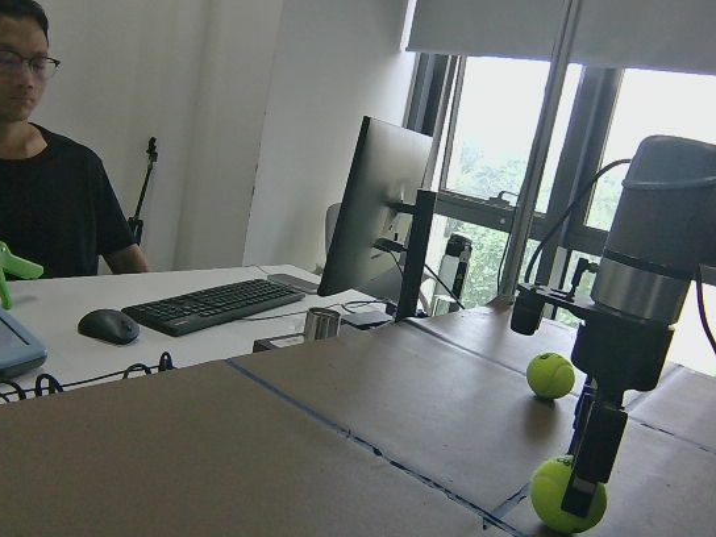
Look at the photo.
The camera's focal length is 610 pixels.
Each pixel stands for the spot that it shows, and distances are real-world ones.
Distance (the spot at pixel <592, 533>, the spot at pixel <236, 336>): 771 mm
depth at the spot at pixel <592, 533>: 559 mm
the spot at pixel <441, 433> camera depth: 707 mm
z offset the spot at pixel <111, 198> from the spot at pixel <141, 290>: 205 mm
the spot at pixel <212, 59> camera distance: 2530 mm
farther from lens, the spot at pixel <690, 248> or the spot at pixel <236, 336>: the spot at pixel <236, 336>
